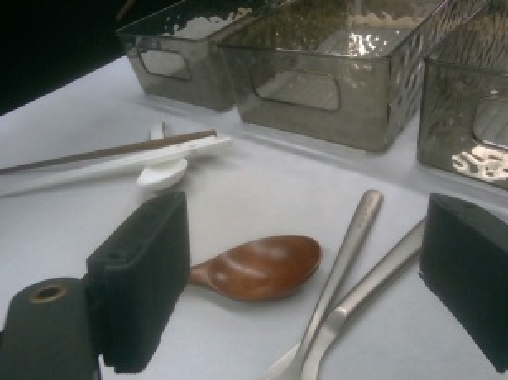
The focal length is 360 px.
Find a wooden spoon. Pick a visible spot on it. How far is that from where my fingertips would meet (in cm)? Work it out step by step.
Where the fingertips would meet: at (301, 211), depth ~ 11.2 cm
Wooden spoon: at (262, 270), depth ~ 19.5 cm
Ahead = object depth - fingertip depth = 19.5 - 11.2 = 8.3 cm
Right of the fingertips ~ -1.4 cm
Down from the fingertips ~ 3.7 cm
Distance = sqrt(ahead**2 + right**2 + down**2) = sqrt(8.3**2 + (-1.4)**2 + 3.7**2) = 9.2 cm
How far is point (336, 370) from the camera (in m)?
0.165
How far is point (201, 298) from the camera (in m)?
0.209
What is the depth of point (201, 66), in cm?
34.7
